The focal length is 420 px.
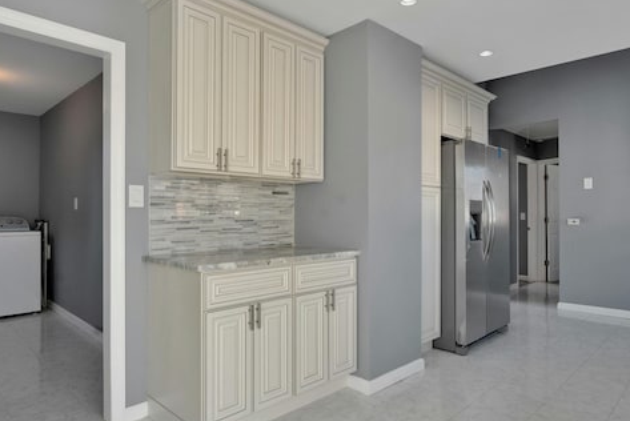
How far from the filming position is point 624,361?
330 cm

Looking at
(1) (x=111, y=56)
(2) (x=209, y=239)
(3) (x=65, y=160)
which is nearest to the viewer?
(1) (x=111, y=56)

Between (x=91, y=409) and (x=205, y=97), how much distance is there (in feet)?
6.43

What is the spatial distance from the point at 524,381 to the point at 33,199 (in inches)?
235

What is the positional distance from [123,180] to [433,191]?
2.38 m

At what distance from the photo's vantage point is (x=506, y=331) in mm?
4166

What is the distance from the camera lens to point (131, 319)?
7.74 ft

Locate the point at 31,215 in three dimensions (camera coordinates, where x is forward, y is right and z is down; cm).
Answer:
(551, -375, 7)

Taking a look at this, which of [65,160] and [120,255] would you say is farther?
[65,160]

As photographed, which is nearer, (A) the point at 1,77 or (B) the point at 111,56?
(B) the point at 111,56

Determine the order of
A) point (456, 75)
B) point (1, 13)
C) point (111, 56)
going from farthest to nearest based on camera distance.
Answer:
point (456, 75)
point (111, 56)
point (1, 13)

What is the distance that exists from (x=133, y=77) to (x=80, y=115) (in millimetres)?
2359

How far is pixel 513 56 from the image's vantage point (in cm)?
353

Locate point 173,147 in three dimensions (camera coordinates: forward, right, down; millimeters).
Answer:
(2246, -754, -335)

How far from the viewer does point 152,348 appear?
7.77ft

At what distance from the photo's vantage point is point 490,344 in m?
3.75

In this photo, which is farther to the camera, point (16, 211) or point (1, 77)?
point (16, 211)

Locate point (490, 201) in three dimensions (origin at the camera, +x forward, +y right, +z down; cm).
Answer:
(381, 159, -7)

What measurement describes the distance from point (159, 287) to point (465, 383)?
84.1 inches

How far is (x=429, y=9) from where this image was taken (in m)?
2.72

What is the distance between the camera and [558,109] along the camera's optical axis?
17.2 ft

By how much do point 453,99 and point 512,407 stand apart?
2.59m

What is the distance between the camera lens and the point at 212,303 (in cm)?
202
